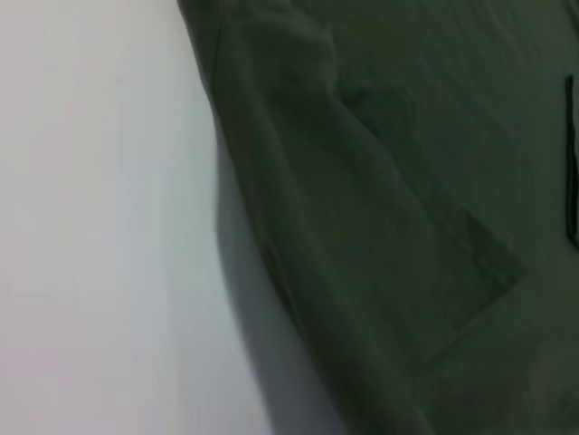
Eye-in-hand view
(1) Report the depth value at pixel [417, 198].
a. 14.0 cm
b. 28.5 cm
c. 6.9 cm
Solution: b
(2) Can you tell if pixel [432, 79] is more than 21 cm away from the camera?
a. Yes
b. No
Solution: a
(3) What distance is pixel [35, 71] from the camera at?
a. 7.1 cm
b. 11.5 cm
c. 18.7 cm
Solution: c
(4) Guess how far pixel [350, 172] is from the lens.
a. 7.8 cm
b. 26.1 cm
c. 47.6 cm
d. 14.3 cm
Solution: b
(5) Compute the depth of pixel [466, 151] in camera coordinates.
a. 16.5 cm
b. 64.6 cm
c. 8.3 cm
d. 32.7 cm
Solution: d
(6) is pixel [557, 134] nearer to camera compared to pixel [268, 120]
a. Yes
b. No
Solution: b
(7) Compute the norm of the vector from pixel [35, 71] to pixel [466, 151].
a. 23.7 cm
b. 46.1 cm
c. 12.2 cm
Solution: a
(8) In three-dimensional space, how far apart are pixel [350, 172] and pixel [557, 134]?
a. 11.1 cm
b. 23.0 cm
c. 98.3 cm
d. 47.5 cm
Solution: b
